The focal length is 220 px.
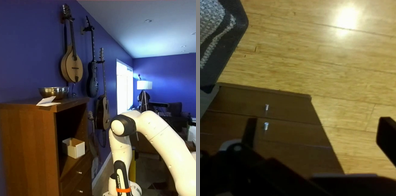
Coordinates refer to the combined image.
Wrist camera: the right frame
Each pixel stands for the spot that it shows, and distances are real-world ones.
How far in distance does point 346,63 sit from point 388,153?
2.664 feet

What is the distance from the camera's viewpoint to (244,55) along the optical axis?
2.814 ft

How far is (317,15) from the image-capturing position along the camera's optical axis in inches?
33.37

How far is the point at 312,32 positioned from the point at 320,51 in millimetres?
82

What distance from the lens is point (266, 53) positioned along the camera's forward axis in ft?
2.847

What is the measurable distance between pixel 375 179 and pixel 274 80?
2.729ft

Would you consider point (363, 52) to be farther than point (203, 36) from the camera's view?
Yes

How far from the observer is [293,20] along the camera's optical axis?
841 millimetres

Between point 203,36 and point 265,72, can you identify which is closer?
point 203,36

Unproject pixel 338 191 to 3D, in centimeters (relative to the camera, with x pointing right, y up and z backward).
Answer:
(1.6, -3.7, -8.9)

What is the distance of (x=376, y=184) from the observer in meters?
0.094

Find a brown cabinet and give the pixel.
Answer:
(293, 132)

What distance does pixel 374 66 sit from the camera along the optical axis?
954 millimetres

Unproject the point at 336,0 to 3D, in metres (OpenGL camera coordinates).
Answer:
(0.141, 0.359, -0.841)

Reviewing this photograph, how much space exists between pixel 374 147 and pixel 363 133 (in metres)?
0.105

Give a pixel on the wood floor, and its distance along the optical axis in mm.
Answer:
(353, 66), 940 mm

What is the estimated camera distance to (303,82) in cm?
93.3

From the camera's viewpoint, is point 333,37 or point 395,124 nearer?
point 395,124

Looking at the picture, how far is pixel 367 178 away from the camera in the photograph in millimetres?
98
